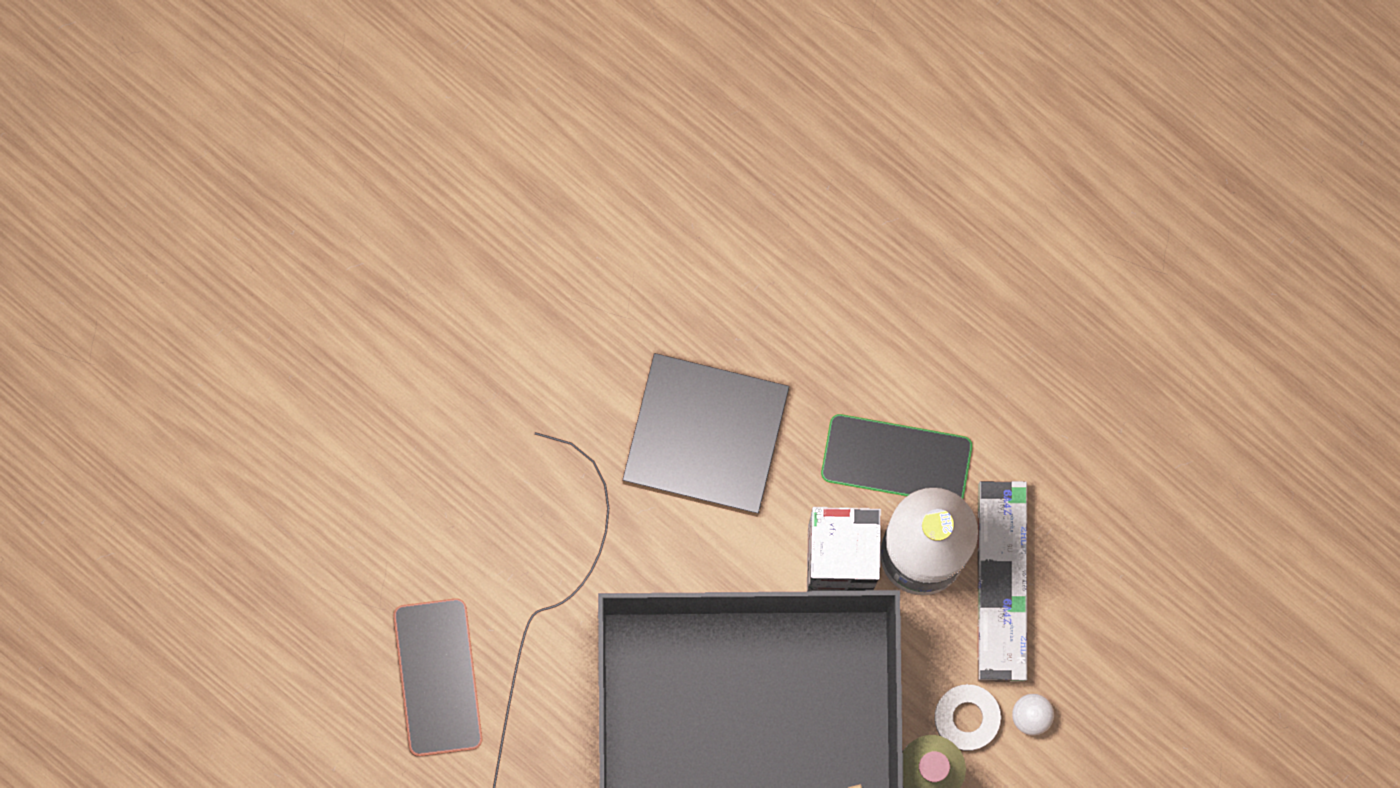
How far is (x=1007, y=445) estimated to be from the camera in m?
5.334

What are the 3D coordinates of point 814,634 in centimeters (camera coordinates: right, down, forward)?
(11.9, 24.9, 530.6)

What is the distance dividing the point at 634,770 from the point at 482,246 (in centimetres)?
57.0

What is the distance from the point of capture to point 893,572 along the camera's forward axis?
205.72 inches

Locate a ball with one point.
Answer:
(1033,714)

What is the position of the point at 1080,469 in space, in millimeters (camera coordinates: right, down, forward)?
(396, 79, 5331)

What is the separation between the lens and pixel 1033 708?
17.252 ft

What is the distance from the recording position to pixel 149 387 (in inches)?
210.08

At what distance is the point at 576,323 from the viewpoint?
5347 mm

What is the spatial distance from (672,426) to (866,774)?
0.411 meters

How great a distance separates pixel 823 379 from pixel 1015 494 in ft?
0.773

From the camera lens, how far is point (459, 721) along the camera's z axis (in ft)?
17.347

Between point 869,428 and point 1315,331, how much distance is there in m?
0.478

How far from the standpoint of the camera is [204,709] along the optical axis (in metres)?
5.296

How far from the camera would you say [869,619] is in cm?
530.8
